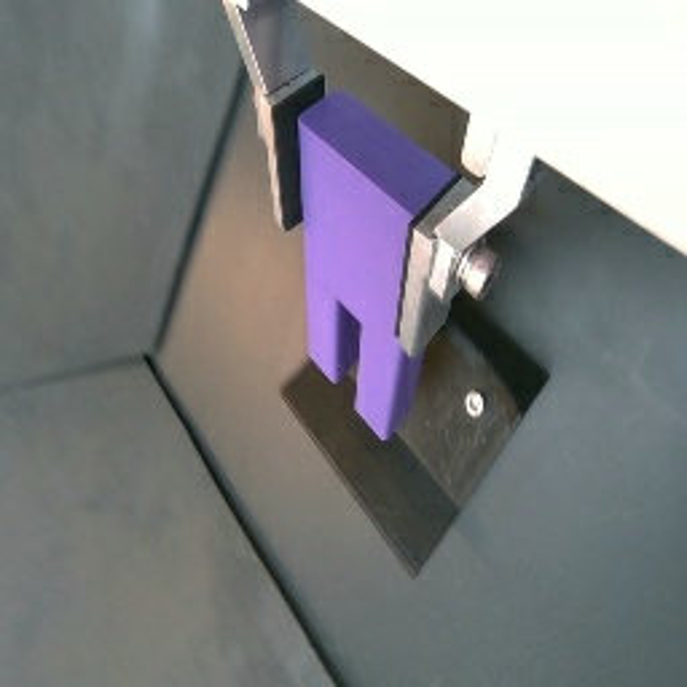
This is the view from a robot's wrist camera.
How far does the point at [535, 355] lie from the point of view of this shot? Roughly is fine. ~22 centimeters
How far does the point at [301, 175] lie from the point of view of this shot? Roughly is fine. ~15 centimeters
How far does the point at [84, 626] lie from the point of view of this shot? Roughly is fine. ~33 centimeters
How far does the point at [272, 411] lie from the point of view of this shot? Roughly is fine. ~33 centimeters
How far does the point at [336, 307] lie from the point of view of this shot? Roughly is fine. ~17 centimeters
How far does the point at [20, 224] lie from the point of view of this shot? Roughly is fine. ~35 centimeters
